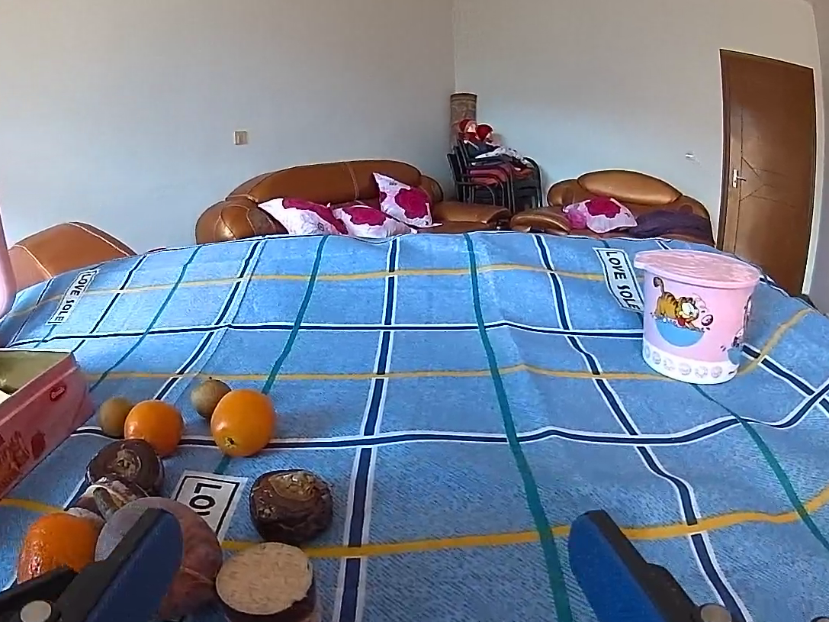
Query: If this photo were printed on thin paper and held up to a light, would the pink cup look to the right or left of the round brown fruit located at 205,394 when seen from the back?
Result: left
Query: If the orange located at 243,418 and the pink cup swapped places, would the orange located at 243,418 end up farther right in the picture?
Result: yes
